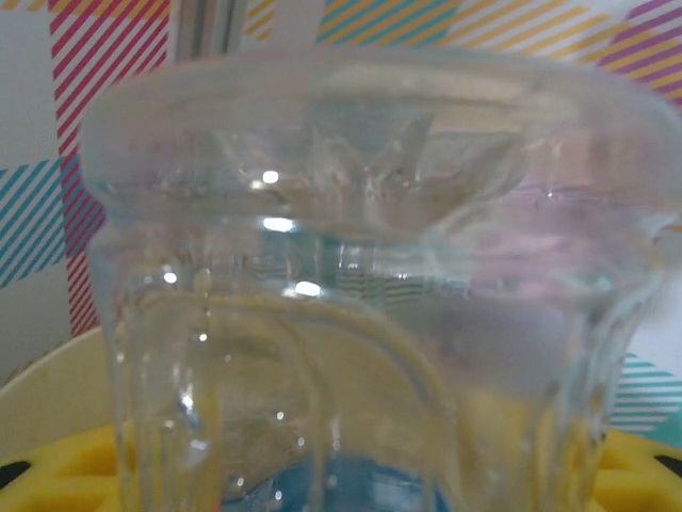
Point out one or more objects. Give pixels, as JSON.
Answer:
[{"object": "clear ridged bottle", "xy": [352, 267]}]

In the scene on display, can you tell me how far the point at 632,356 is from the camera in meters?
0.296

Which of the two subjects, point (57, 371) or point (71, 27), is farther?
point (71, 27)

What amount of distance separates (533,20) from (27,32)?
280 mm

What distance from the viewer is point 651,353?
28.9 cm

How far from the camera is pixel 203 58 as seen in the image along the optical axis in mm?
312

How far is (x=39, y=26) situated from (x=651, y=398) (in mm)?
458

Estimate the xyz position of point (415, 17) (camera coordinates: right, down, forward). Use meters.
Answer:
(0.052, -0.155, 0.268)

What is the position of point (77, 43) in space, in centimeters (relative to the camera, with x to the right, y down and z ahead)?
(-15.2, -12.7, 24.5)

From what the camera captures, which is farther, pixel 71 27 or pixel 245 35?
pixel 245 35

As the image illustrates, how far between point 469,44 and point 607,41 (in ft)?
0.247

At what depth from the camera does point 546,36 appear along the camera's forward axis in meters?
0.243

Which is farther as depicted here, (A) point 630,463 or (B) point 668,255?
(B) point 668,255

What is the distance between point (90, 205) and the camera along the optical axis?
316 millimetres

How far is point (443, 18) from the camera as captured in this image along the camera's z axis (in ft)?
0.857

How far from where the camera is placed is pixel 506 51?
0.254 meters

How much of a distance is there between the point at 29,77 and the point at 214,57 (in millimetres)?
125

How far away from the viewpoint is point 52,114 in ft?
0.833
